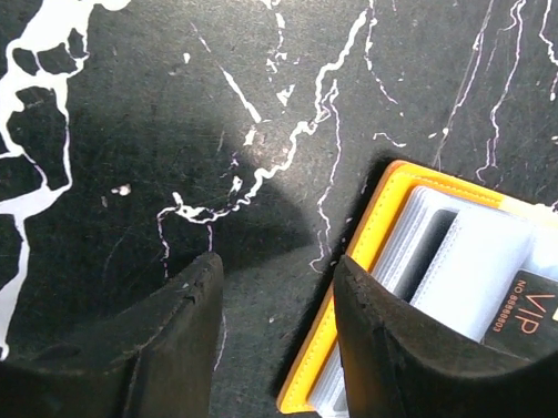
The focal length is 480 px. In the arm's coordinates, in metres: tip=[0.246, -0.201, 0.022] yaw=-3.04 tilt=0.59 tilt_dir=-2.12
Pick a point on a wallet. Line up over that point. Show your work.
Wallet: at (449, 237)
Spot straight below the gripper: (267, 250)
Gap right in the image: about 0.060 m
Gap up in the image: about 0.001 m
Image right, in the arm's axes = (cos(yaw), sin(yaw)) = (cos(-3.04), sin(-3.04)) = (-0.995, -0.101)
Image up, in the arm's axes = (-sin(yaw), cos(yaw)) = (0.101, -0.995)
Move = gap right * image right + gap up * image up = 0.060 * (-0.995, -0.101) + 0.001 * (0.101, -0.995) = (-0.060, -0.007) m
Goal = tip + move = (0.246, -0.201) + (-0.060, -0.007) = (0.186, -0.208) m
Distance to move = sqrt((-0.060)^2 + (-0.007)^2) = 0.060 m
Lined up to begin with (within 0.02 m)? 0.060 >= 0.02, so no
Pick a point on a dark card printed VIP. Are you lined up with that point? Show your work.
Dark card printed VIP: at (551, 316)
Spot straight below the gripper: (267, 250)
Gap right in the image: about 0.113 m
Gap up in the image: about -0.042 m
Image right, in the arm's axes = (cos(yaw), sin(yaw)) = (cos(-3.04), sin(-3.04)) = (-0.995, -0.101)
Image up, in the arm's axes = (-sin(yaw), cos(yaw)) = (0.101, -0.995)
Move = gap right * image right + gap up * image up = 0.113 * (-0.995, -0.101) + (-0.042) * (0.101, -0.995) = (-0.117, 0.030) m
Goal = tip + move = (0.246, -0.201) + (-0.117, 0.030) = (0.129, -0.171) m
Distance to move = sqrt((-0.117)^2 + 0.030^2) = 0.121 m
Lined up (within 0.02 m)? 0.121 >= 0.02, so no
